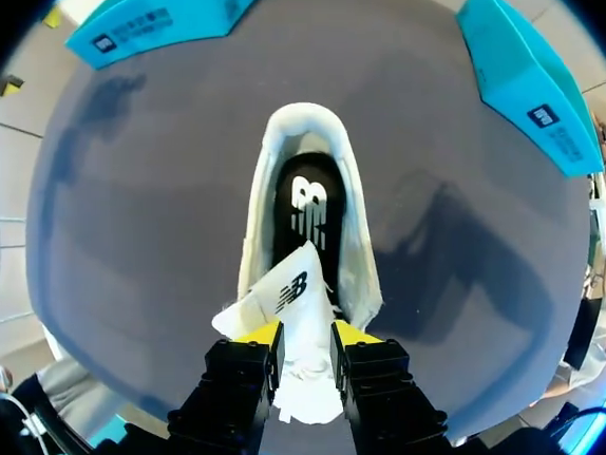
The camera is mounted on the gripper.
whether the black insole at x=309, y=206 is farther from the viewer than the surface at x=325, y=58 No
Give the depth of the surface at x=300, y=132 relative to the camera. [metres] The surface at x=300, y=132 sits about 0.116 metres away.
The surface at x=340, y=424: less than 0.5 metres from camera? Yes
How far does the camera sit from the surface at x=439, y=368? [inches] About 8.6 inches from the camera.
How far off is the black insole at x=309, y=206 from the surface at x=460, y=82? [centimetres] Roughly 32.6 centimetres.
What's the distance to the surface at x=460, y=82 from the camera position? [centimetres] 22.7 centimetres.
